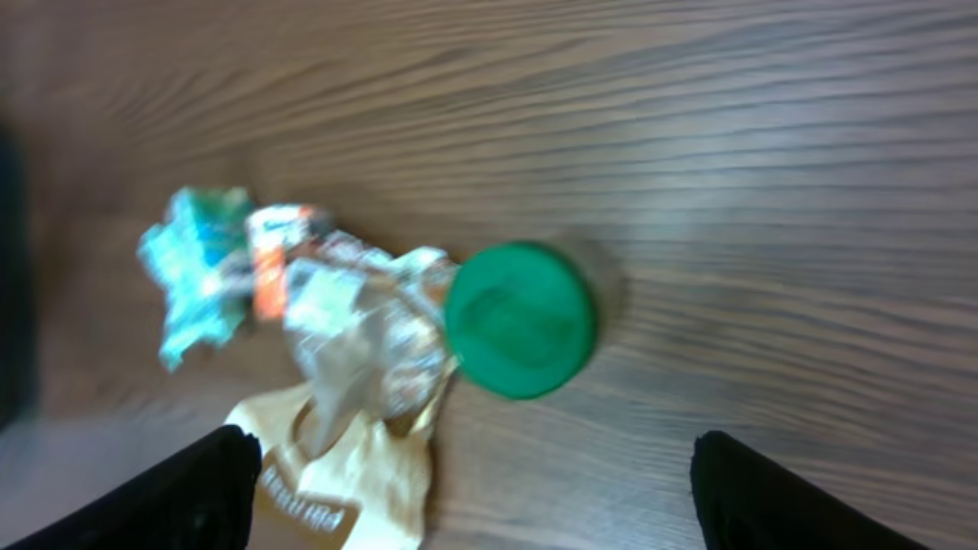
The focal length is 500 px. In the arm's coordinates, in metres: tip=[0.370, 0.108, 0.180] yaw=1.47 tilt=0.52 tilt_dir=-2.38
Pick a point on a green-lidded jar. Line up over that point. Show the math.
Green-lidded jar: pixel (524, 315)
Going straight down, the gripper lands at: (594, 338)
Gap right in the image ≈ -0.028 m
Gap up in the image ≈ 0.007 m
Image right, in the arm's axes = (cos(yaw), sin(yaw)) = (cos(1.47), sin(1.47)) = (0.101, 0.995)
Image up, in the arm's axes = (-sin(yaw), cos(yaw)) = (-0.995, 0.101)
Move = gap right * image right + gap up * image up = -0.028 * (0.101, 0.995) + 0.007 * (-0.995, 0.101) = (-0.010, -0.027) m
Target = tip + move = (0.370, 0.108) + (-0.010, -0.027) = (0.360, 0.081) m
Length of the move = sqrt((-0.010)^2 + (-0.027)^2) = 0.029 m
Lined up already (within 0.02 m)? 0.029 >= 0.02, so no
